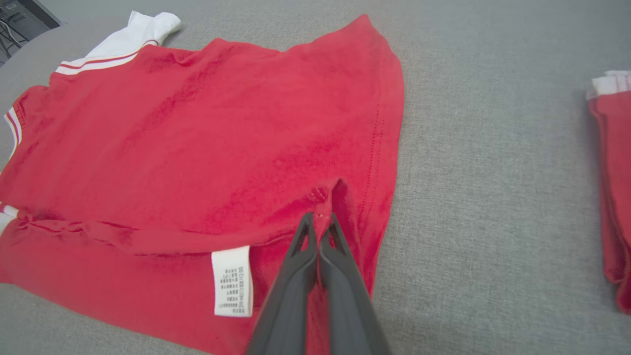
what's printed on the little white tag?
it has rows of small dark text that are too blurry to read.
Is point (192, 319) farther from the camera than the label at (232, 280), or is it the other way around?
point (192, 319)
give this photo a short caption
gripper pinching a red garment
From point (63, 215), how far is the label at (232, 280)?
7.2 inches
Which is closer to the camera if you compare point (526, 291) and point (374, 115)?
point (526, 291)
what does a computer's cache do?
it keeps recently or often used data close by so it can be reached faster.
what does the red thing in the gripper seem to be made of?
soft fabric
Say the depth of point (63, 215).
7.5 inches
